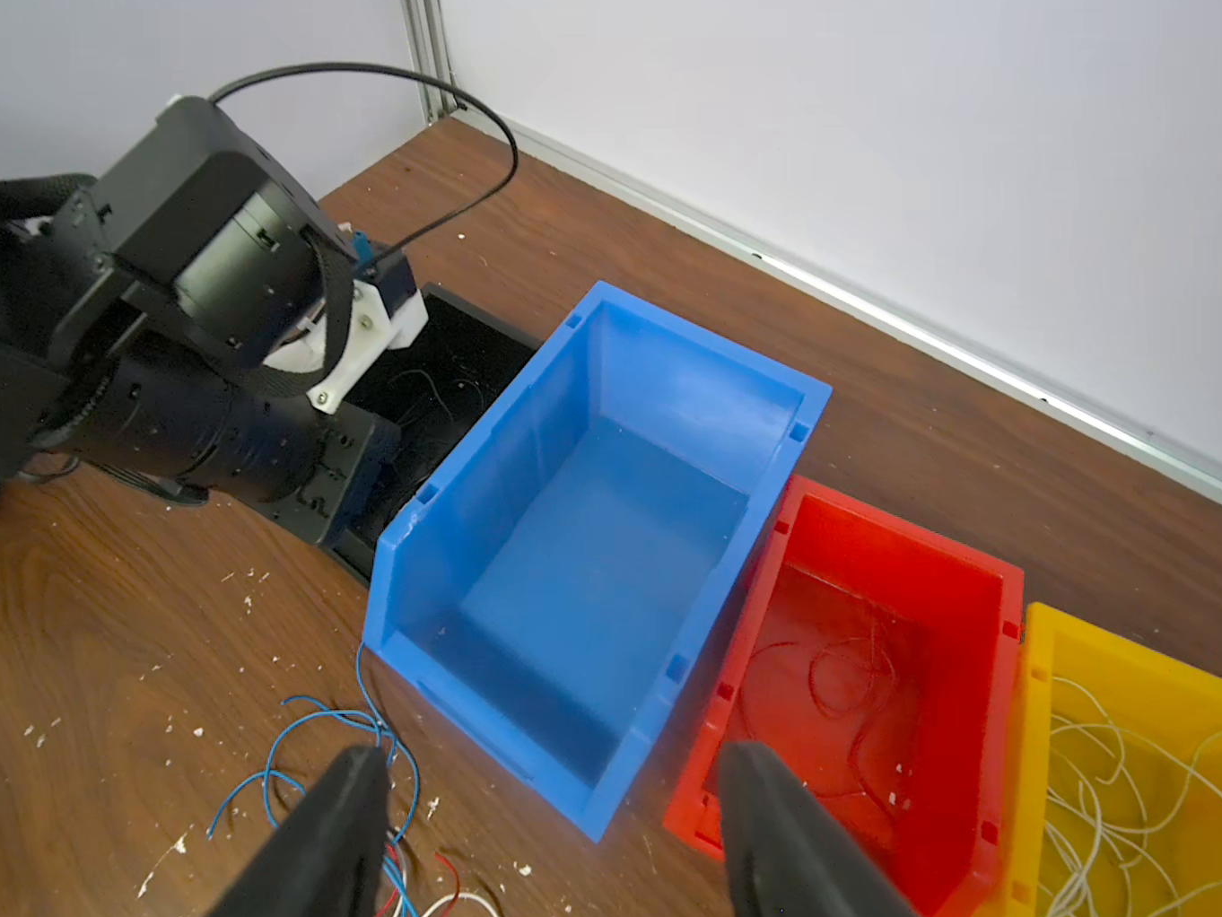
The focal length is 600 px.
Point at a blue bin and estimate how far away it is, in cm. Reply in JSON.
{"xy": [568, 546], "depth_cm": 41.8}
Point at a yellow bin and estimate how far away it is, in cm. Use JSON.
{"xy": [1173, 703], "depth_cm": 29.0}
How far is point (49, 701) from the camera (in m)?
0.378
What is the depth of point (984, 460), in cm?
44.9
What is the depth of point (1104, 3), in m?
0.326
